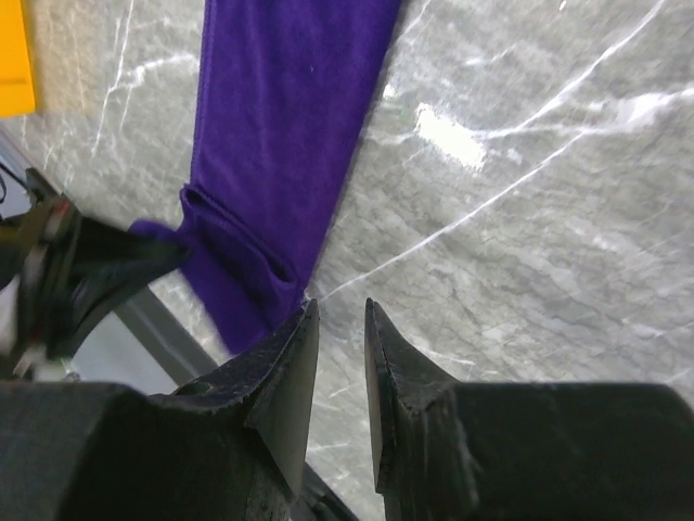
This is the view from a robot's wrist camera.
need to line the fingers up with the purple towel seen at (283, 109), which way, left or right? Should be left.
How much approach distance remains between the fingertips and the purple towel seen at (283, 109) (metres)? 0.177 metres.
